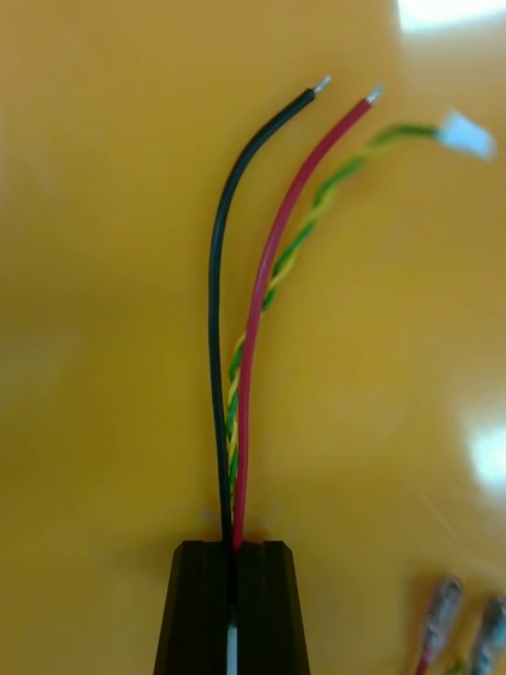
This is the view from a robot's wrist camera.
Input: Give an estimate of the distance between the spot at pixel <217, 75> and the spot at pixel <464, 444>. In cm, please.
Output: about 8.2cm
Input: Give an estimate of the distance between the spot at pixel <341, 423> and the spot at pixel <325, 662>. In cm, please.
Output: about 6.4cm
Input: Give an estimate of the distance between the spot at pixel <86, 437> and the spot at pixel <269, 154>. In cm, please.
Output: about 6.3cm
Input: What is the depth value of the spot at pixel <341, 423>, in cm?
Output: about 9.4cm
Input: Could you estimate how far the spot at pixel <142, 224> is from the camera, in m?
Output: about 0.080m
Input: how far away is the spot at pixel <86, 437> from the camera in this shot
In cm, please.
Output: about 9.4cm
